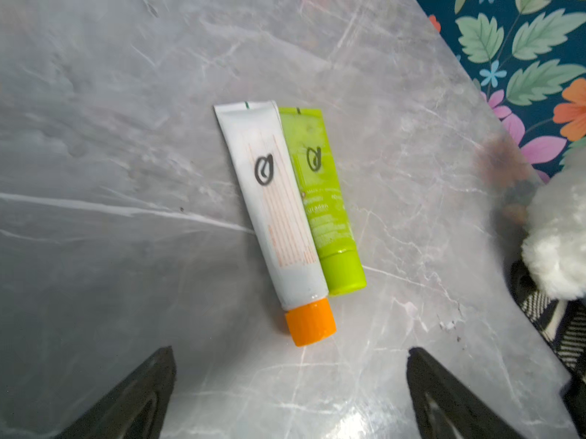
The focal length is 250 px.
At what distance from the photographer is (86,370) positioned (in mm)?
122

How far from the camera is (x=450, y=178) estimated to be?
0.861 ft

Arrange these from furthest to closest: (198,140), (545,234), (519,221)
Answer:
(519,221) → (545,234) → (198,140)

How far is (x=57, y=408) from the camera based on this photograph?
115mm

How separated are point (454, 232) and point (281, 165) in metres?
0.185

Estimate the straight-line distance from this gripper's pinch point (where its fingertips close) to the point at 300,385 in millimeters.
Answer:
72

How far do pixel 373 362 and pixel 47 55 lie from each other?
291 millimetres

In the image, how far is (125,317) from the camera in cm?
13.3

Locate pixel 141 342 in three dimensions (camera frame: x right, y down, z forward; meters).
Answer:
(-0.080, 0.062, 0.132)

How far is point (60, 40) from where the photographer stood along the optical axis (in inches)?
6.67

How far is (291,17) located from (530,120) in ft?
1.243

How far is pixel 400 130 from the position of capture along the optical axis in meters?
0.260

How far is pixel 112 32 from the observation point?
0.184 m

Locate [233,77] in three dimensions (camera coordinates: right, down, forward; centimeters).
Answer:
(-5.0, -11.3, 20.8)

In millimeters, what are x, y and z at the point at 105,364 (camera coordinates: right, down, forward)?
(-94, 68, 125)

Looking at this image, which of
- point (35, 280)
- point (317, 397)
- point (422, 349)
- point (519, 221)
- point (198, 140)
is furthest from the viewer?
point (519, 221)

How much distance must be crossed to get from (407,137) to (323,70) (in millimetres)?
109

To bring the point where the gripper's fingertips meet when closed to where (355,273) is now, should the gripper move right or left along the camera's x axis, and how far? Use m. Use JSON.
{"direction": "right", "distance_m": 0.038}

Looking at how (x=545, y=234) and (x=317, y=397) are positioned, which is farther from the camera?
(x=545, y=234)

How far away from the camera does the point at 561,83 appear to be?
32.7 centimetres

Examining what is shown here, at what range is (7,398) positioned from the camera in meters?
0.111

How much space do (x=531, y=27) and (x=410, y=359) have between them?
471 mm

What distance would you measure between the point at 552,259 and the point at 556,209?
43 millimetres

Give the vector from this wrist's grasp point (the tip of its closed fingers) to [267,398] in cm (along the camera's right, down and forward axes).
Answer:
(-1.7, 4.7, 4.8)

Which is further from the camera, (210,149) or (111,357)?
(210,149)

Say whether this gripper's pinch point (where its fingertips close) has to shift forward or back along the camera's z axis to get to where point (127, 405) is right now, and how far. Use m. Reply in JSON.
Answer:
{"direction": "back", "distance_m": 0.024}

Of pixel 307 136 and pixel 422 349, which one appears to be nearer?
pixel 422 349
